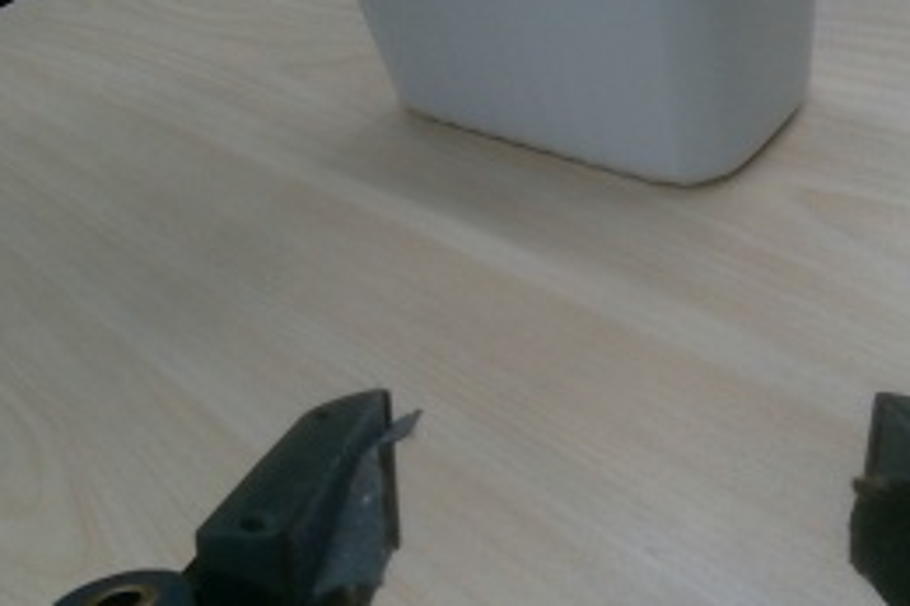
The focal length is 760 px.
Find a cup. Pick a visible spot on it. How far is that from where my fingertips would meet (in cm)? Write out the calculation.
Where the fingertips would meet: at (618, 432), depth ~ 11.2 cm
Cup: at (600, 57), depth ~ 20.5 cm
Ahead = object depth - fingertip depth = 20.5 - 11.2 = 9.3 cm
Right of the fingertips ~ 0.2 cm
Down from the fingertips ~ -9.6 cm
Distance = sqrt(ahead**2 + right**2 + down**2) = sqrt(9.3**2 + 0.2**2 + (-9.6)**2) = 13.4 cm
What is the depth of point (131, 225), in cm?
27.2
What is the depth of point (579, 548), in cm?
15.8
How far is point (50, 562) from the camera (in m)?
0.18
